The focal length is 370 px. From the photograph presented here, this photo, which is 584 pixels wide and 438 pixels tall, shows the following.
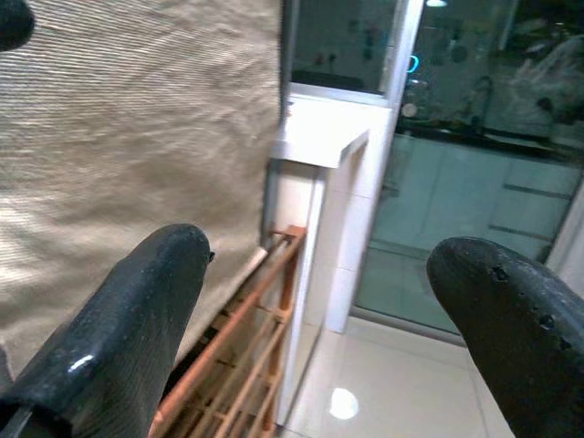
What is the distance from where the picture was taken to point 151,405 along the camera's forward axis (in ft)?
0.229

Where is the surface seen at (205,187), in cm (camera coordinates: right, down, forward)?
(-7.5, -2.5, 32.6)

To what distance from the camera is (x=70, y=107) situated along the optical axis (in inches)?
7.41

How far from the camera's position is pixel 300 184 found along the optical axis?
69.3 centimetres

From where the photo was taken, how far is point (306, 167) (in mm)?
682

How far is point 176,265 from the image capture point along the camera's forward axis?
0.080m

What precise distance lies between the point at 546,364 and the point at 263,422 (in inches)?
35.84

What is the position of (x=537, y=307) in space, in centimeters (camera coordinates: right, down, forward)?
(4.4, 1.6, 6.6)

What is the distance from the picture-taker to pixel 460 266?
87mm

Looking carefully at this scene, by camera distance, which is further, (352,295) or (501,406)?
(352,295)

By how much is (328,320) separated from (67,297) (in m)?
1.167

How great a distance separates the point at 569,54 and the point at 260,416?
1215 millimetres

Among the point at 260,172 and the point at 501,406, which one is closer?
the point at 501,406

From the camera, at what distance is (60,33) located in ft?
0.571

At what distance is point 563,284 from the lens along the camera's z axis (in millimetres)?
67

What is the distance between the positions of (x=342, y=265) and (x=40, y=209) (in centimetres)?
108.2

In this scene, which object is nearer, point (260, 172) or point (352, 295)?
point (260, 172)
